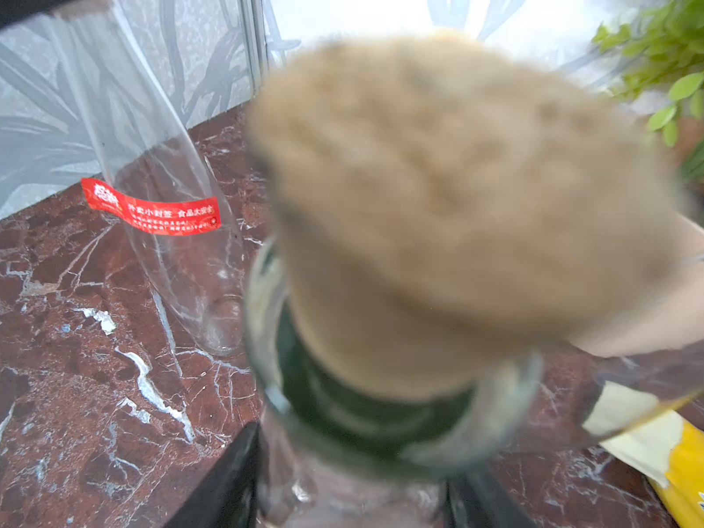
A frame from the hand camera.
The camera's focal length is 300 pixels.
distance camera point [694, 490]
(in mm) Format: JSON
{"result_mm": 274}

how far away is point [88, 408] from the camera in this shot
(in mm) Format: JSON
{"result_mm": 274}

How far does point [23, 192] lie from the point of view of this shot in mm? Format: JSON
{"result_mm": 430}

Estimate the distance from the camera to point [116, 469]. (in mm) Format: JSON
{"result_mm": 252}

What's the z-distance of point [280, 427] from the camera in mm? Format: JSON
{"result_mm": 67}

Determine the distance from point [88, 408] to point [694, 490]. (in mm) Format: JSON
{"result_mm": 565}

